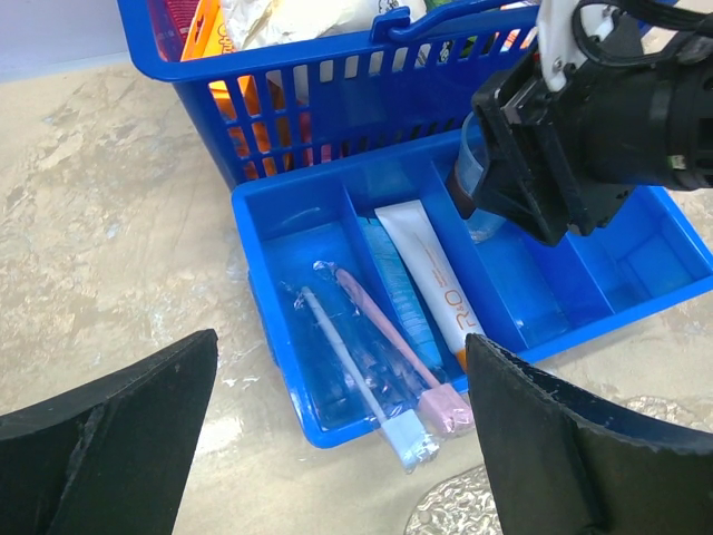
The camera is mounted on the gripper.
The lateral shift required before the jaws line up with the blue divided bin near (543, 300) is 177 mm right.
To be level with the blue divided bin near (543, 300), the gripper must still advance 167 mm.
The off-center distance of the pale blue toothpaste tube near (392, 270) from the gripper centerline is 35 mm right.
